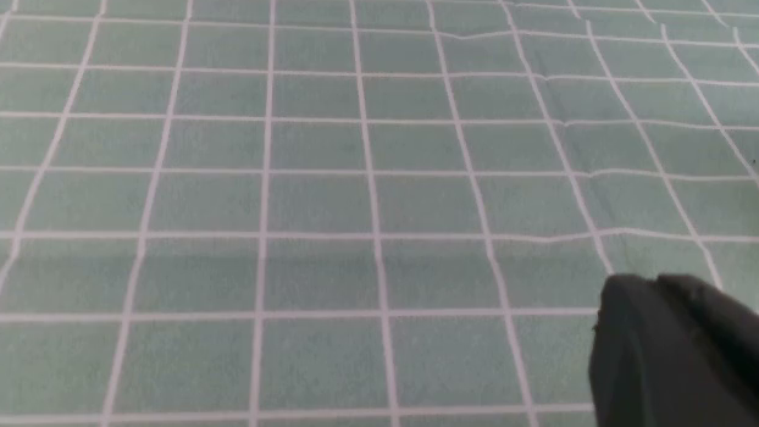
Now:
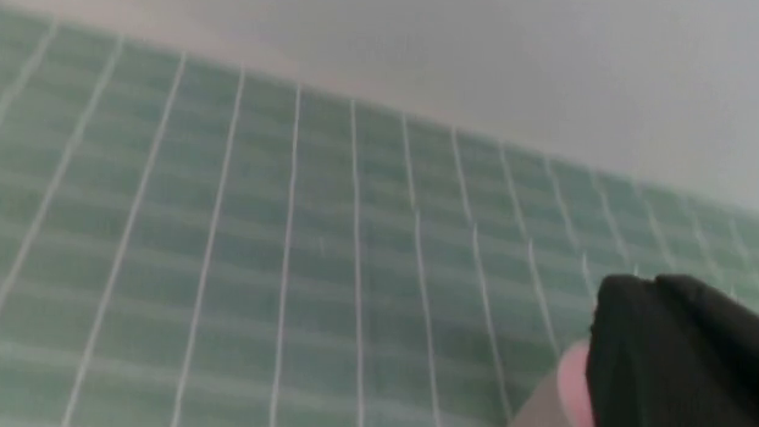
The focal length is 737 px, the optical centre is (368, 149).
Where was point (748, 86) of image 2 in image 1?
out of view
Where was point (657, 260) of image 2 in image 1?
out of view
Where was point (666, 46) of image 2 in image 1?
out of view
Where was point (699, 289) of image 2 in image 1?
on the gripper
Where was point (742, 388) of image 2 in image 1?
on the gripper
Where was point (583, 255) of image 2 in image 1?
out of view
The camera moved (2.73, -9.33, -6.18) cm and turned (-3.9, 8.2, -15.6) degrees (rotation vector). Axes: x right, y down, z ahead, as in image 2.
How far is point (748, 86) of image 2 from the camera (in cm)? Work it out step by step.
Same point in image 1: out of view, so can't triangulate
Depth by eye ≈ 57.5 cm
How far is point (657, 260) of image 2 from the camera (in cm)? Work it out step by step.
Same point in image 1: out of view, so can't triangulate
Depth by eye ≈ 53.1 cm
